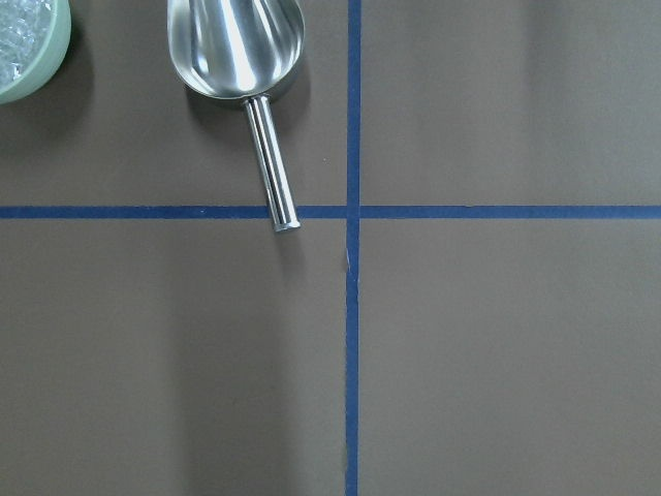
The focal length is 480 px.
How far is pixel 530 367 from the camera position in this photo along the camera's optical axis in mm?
372

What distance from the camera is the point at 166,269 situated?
37.7 centimetres

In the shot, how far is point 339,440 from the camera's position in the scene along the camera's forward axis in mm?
376

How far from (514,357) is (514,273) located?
65mm

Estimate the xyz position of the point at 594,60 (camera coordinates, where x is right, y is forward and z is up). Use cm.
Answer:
(20.3, 36.8, 14.4)

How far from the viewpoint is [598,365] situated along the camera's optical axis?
371 mm

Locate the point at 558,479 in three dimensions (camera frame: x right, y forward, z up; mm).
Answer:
(177, 372, -183)

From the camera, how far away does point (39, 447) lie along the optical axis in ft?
1.249

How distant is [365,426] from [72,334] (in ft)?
0.796

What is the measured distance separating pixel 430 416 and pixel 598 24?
1.087ft

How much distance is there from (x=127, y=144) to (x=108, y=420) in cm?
21.9

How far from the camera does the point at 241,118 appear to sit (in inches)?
14.72

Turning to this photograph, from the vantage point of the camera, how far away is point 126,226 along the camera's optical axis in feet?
1.238

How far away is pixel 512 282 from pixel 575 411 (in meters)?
0.112

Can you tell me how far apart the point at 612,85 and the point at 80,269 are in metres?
0.441

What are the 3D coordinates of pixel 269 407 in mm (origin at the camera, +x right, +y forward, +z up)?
(-49, 377, -127)

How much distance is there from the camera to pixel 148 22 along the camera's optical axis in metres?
0.374

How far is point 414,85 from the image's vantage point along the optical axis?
0.371 m
